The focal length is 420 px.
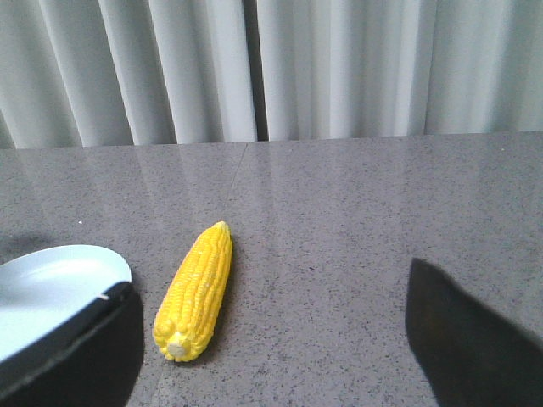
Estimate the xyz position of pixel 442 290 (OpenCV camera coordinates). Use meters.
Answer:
(0.041, 0.023, 0.099)

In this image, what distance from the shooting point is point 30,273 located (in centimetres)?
47.0

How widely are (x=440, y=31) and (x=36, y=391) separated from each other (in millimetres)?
746

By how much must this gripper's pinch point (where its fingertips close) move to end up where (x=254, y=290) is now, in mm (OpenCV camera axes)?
(-17, 67, 312)

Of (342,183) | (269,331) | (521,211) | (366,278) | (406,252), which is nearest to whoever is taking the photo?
(269,331)

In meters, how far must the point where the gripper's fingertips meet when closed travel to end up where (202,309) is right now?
0.254

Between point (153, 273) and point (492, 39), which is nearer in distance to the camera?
point (153, 273)

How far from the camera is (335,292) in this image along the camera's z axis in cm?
41.7

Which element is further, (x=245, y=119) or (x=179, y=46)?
(x=245, y=119)

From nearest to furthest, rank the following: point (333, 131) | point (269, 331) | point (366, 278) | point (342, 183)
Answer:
point (269, 331) < point (366, 278) < point (342, 183) < point (333, 131)

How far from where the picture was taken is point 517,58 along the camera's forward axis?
68.0cm

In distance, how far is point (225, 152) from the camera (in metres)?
0.744

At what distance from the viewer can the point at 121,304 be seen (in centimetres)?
10.1

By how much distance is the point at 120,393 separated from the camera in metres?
0.100

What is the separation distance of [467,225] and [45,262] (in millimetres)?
491

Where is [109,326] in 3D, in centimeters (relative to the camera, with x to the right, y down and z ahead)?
(-3.6, 3.0, 9.4)

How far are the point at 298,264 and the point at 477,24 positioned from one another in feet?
1.619

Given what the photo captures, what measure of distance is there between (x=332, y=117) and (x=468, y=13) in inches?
10.29

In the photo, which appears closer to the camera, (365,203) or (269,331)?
(269,331)

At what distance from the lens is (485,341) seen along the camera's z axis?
0.079 metres

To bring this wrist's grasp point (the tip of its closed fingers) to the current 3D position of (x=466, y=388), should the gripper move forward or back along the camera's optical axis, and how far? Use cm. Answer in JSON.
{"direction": "back", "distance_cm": 2.9}

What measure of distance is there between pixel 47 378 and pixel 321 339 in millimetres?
323

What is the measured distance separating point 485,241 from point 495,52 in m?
0.356

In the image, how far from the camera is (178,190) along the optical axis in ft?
2.075

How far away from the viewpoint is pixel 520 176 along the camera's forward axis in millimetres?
587

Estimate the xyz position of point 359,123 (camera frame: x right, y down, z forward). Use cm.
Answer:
(16.7, -12.9, 76.9)

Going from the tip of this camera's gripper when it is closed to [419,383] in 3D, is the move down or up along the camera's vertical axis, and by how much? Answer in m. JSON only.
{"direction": "down", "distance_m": 0.114}
